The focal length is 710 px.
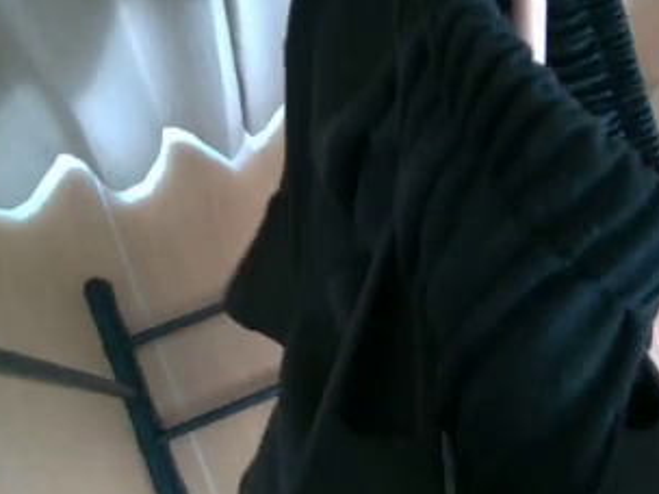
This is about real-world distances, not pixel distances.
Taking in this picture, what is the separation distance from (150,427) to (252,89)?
1.809ft

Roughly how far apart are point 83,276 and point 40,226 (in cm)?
11.1

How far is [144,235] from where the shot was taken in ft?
4.04

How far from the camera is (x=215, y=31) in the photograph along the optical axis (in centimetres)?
93.4

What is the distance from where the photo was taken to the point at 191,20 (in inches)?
35.34

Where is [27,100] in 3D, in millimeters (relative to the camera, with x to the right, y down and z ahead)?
(-384, -189, 964)

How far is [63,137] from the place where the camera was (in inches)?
42.92

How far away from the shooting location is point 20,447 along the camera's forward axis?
1.15 metres

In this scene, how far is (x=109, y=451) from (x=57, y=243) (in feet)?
1.15

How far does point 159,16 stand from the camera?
2.915 ft

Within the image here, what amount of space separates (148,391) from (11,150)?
0.42m

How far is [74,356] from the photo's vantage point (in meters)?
1.18

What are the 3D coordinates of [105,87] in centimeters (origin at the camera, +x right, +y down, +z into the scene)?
(-29.7, -21.5, 99.6)

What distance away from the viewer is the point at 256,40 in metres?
0.98

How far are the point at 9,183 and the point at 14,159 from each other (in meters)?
0.07

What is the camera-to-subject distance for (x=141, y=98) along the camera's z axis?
1.07 meters

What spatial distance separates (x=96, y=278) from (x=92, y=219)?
10.1cm

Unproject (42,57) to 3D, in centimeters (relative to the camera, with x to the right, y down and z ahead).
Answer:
(-32.8, -22.0, 86.3)
